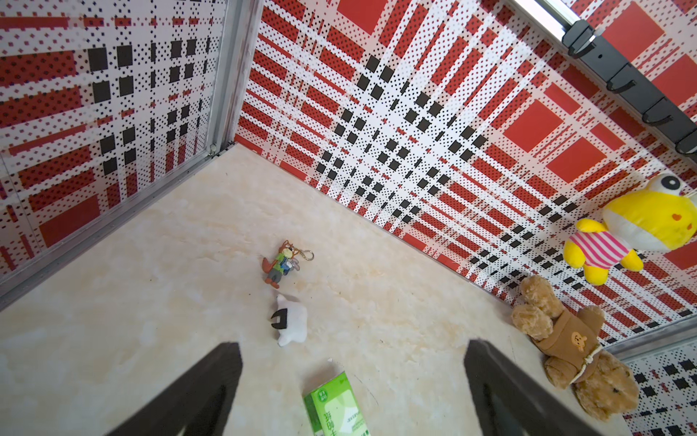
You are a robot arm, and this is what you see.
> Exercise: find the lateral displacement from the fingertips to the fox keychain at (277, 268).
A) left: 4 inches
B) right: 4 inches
A
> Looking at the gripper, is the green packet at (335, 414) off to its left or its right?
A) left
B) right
A
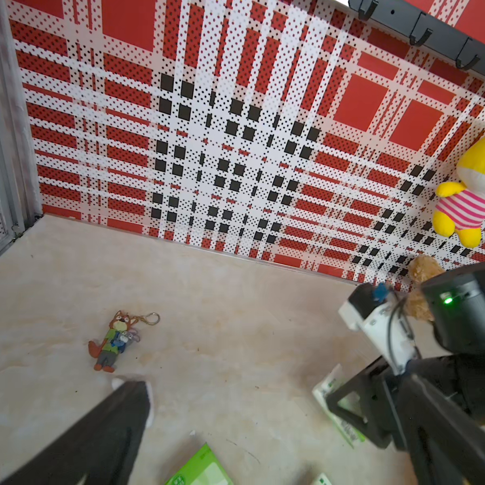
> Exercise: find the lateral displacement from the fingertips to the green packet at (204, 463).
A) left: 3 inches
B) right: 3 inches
A
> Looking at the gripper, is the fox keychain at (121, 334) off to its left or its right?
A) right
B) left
B
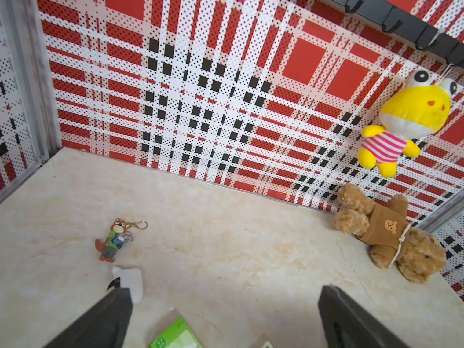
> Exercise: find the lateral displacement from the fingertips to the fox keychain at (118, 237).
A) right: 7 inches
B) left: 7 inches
B
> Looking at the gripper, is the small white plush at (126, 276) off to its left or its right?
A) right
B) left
B
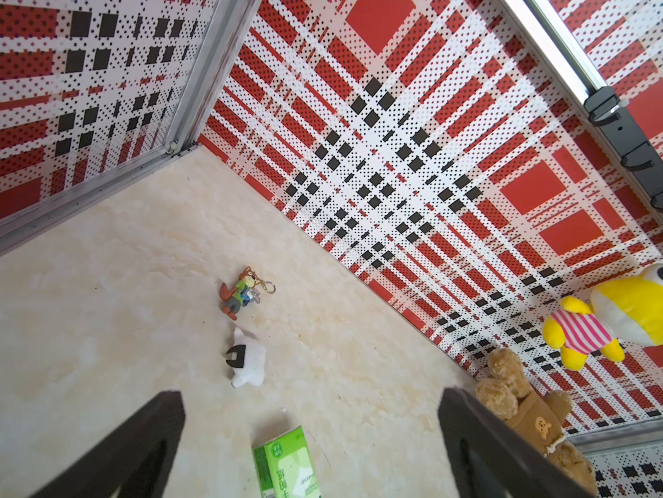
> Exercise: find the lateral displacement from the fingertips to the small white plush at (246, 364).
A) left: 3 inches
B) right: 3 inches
A
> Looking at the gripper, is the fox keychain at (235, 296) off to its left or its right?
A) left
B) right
A
